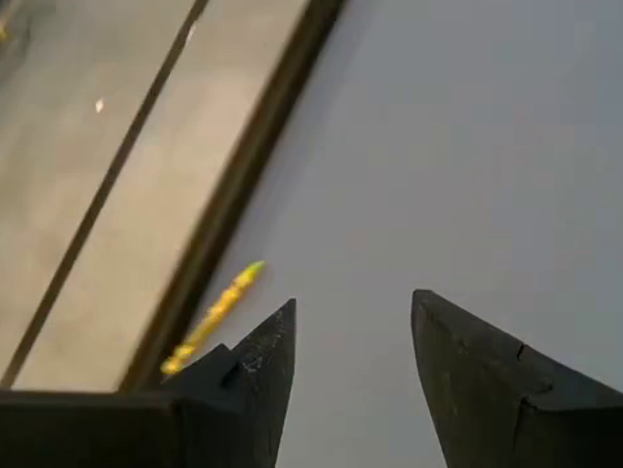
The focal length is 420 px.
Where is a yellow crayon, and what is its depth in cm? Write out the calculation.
Pixel: (217, 312)
Endpoints: (166, 373), (259, 262)
Apparent size = √((259 − 166)² + (373 − 262)²) = 145 px
Physical size ≈ 9.6 cm
Depth = focal length × physical size ÷ apparent size = 420 × 9.6 ÷ 145 = 27.8 cm
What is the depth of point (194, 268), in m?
0.28
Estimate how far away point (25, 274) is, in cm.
170.6
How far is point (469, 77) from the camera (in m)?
0.26
